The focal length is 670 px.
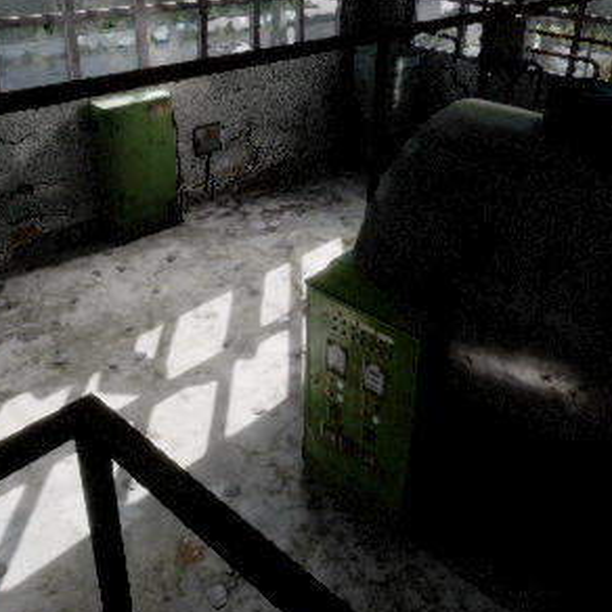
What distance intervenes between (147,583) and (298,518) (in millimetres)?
1533

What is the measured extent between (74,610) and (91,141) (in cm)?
746

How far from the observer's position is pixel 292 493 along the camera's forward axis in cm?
744

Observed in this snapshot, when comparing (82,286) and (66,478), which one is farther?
(82,286)

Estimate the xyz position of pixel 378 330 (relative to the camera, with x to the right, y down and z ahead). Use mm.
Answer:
(645, 182, 5913)

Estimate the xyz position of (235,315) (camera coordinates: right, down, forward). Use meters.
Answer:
(-1.03, 0.09, 10.22)

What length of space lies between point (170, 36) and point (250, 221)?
17739mm

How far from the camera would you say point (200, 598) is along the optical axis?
21.2ft

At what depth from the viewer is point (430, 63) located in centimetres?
1459

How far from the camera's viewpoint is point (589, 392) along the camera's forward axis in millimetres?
5383

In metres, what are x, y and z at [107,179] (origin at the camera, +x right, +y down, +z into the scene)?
(-3.33, -2.20, 11.38)

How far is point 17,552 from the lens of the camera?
22.5 ft

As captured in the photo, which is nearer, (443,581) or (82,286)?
(443,581)

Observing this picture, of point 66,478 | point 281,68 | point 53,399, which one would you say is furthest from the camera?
point 281,68

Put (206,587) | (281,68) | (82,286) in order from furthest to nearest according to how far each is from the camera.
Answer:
(281,68) → (82,286) → (206,587)

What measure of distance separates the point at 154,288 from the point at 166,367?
2068mm

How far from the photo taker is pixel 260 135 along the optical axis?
46.1 ft

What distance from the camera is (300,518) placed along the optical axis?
23.5 ft

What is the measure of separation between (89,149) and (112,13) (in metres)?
2.27

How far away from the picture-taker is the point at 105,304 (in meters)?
10.4

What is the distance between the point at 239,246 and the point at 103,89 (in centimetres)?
771

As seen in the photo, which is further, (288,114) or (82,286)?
(288,114)

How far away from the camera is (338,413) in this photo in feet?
22.2
